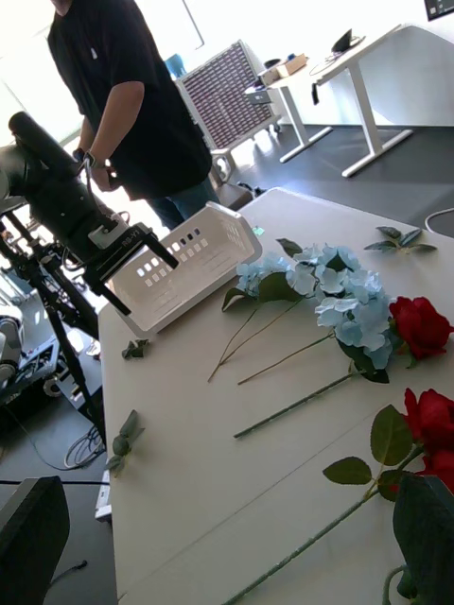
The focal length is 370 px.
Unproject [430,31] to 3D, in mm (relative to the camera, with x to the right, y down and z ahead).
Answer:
(1205, -1577, 2129)

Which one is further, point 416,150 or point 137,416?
point 416,150

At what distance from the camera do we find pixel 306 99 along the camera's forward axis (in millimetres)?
3696

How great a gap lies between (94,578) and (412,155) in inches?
114.65

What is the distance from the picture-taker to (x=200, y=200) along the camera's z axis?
1483 mm

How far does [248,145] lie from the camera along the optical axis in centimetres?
482.4

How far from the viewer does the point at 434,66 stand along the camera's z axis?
7.368 feet

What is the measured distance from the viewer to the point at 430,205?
2.00 meters

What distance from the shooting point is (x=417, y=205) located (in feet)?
6.76

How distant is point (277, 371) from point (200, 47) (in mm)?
4636

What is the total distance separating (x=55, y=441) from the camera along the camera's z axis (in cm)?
221.8

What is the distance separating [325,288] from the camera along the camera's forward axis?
56.2 cm

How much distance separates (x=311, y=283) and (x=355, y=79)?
2.44 m

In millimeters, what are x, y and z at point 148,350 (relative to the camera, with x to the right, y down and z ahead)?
(-175, 110, 878)

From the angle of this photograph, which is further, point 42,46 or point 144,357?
point 42,46

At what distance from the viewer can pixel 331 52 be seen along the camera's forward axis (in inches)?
100.98

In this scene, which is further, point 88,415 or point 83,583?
point 88,415

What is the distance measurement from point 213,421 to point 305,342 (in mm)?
203

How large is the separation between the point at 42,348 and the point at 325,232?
259.8 centimetres

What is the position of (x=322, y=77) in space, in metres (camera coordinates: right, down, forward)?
(0.620, -1.408, 2.292)

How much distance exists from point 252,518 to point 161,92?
129.3cm

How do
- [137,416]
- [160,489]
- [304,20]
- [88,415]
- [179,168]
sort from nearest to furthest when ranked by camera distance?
1. [160,489]
2. [137,416]
3. [179,168]
4. [88,415]
5. [304,20]

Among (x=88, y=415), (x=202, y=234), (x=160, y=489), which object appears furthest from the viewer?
(x=88, y=415)
